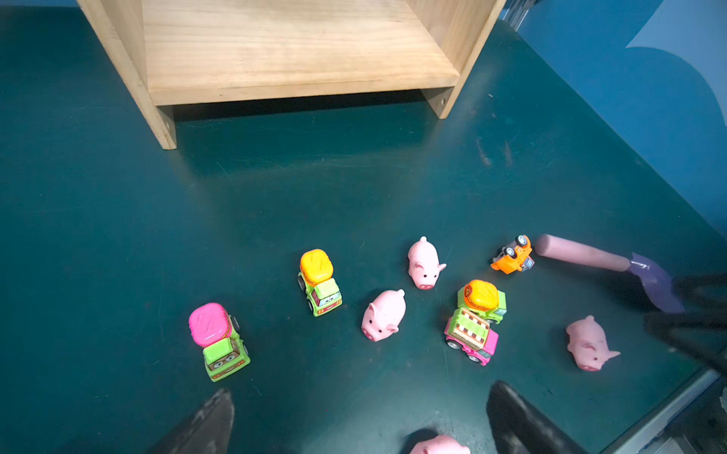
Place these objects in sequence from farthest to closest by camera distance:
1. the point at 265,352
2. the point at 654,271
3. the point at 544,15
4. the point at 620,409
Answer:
the point at 544,15, the point at 654,271, the point at 620,409, the point at 265,352

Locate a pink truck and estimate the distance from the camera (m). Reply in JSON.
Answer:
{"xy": [471, 338], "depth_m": 0.231}

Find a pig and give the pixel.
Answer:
[438,445]

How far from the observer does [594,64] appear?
53.7 cm

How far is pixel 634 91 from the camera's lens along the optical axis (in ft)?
1.623

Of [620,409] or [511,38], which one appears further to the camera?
[511,38]

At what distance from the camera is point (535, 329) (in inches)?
11.11

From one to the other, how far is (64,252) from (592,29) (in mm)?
916

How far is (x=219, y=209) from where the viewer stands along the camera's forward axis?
0.884 ft

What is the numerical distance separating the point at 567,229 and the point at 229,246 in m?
0.443

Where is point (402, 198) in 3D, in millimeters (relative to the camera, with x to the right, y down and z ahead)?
(57, -63, 326)

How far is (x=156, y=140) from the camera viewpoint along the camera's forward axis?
0.292 m

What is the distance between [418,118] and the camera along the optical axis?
402 millimetres

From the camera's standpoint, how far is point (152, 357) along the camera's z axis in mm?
204

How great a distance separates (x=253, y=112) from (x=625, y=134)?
700 mm

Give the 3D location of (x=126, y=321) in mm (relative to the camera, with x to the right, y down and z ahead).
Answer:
(-192, 54, 211)

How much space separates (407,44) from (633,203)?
440 millimetres

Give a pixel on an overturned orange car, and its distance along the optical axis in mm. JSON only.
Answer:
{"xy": [513, 255], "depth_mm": 295}

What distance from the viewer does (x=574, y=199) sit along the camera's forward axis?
1.294 feet

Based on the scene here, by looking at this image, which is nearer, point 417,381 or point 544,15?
point 417,381
